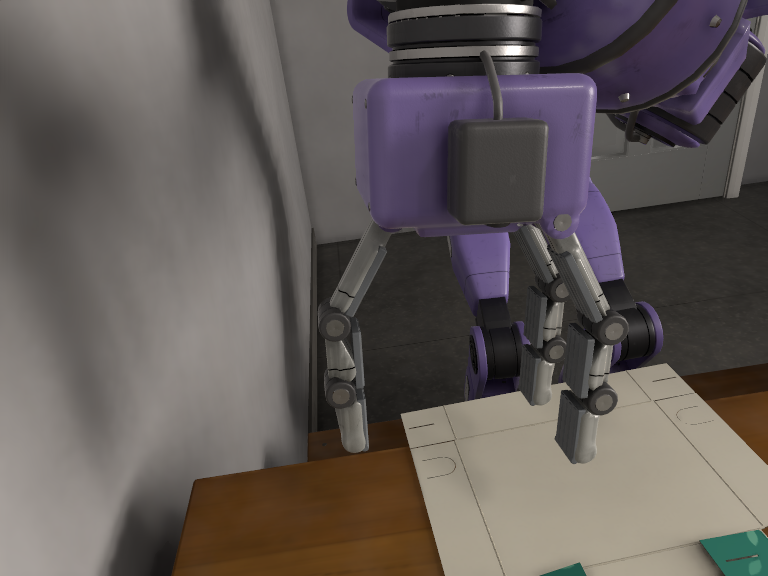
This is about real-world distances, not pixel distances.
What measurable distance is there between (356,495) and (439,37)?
0.27 meters

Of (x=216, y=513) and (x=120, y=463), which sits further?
(x=120, y=463)

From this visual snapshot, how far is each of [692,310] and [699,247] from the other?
1.467 feet

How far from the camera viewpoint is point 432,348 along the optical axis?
1.76 meters

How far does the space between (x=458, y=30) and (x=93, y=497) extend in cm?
32.8

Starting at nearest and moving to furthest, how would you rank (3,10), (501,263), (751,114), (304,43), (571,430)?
(571,430), (3,10), (501,263), (304,43), (751,114)

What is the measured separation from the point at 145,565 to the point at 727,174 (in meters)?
2.65

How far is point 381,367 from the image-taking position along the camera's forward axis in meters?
1.70

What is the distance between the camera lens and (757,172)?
254.3 cm

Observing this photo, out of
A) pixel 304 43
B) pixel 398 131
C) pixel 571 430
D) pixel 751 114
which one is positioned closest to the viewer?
pixel 398 131

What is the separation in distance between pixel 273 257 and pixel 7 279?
0.94 meters

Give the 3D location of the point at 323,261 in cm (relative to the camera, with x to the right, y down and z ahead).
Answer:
(-24.4, -10.7, 234.8)

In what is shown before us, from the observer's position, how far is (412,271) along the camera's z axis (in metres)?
2.19

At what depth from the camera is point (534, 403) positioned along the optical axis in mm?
331

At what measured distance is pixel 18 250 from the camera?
1.016 ft

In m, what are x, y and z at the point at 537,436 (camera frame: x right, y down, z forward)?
(0.102, 0.098, 0.386)

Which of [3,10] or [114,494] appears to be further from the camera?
[114,494]

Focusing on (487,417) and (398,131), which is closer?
(398,131)

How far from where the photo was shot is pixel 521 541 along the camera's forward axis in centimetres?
32.0

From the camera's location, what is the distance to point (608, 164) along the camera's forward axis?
2.34 m

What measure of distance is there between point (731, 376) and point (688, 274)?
1.24 metres

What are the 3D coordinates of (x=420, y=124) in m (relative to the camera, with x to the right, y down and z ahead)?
(0.013, -0.060, 0.215)

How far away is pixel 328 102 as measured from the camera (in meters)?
2.22
